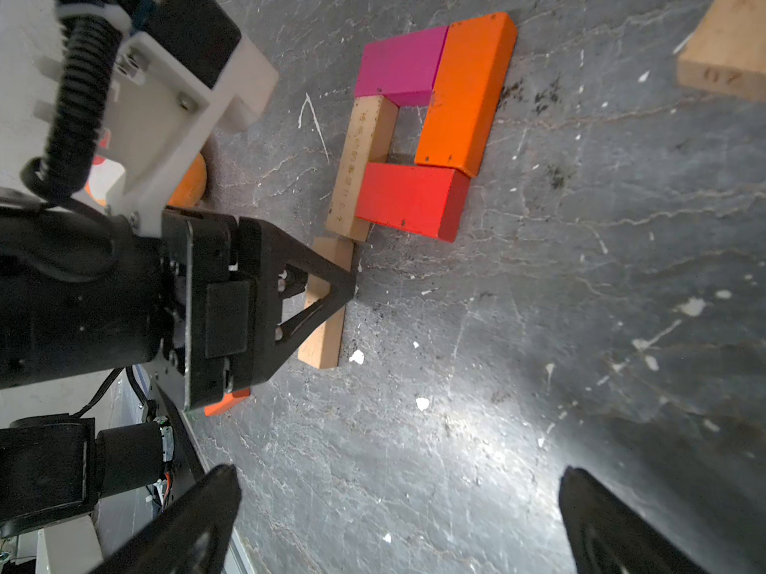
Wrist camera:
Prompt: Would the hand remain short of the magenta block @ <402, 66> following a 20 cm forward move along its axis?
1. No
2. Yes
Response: 1

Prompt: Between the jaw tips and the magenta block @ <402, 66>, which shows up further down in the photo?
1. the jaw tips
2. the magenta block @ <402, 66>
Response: 1

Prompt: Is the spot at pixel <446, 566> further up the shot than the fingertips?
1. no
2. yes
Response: 1

